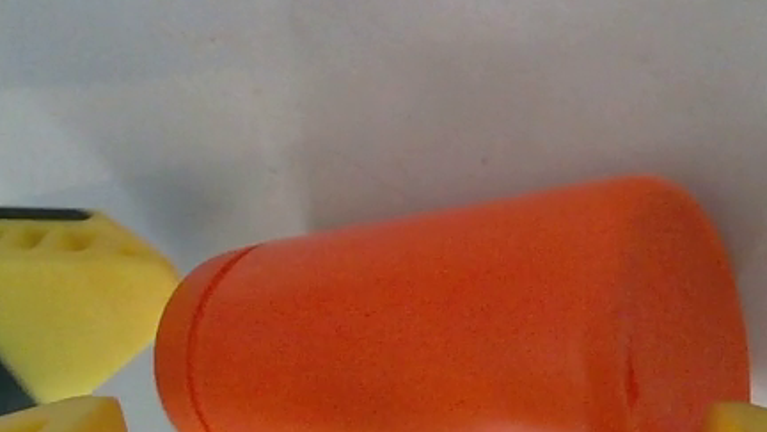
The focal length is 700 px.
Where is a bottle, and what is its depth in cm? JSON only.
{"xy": [458, 351], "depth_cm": 9.6}
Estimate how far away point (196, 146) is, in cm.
21.2
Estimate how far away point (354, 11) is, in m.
0.16
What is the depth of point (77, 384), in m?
0.18
